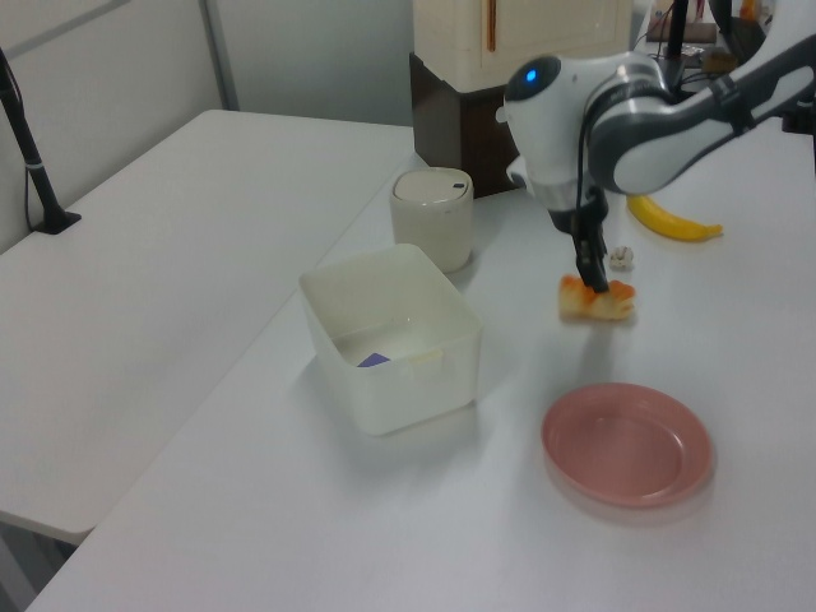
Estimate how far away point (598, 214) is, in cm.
98.8
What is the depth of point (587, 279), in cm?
103.1
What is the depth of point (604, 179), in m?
0.829
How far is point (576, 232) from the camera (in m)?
1.002
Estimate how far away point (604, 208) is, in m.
0.995
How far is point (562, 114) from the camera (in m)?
0.860
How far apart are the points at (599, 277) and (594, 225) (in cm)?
7.4
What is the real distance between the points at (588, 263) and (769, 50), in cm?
33.5
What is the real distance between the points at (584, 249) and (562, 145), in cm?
17.6
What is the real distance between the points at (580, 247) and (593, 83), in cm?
23.5
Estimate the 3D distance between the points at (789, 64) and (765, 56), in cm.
2.3
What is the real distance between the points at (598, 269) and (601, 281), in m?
0.028
